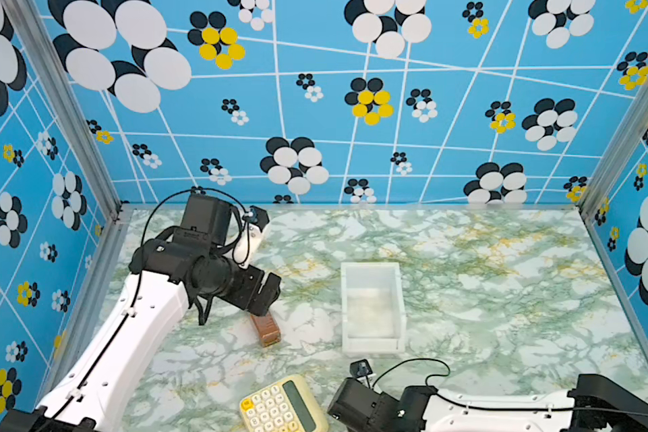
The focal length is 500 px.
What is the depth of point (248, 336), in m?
1.00
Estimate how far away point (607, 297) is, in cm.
105.4
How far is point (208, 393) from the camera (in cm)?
92.6
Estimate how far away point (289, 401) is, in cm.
89.3
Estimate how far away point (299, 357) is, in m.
0.97
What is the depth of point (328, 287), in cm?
107.7
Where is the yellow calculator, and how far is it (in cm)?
(281, 418), 86.9 cm
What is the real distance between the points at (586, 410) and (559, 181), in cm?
83.8
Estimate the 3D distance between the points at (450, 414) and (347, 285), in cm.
44.6
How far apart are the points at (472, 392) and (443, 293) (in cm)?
22.5
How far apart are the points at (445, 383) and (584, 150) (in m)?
0.64
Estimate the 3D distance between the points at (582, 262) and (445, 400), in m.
0.70
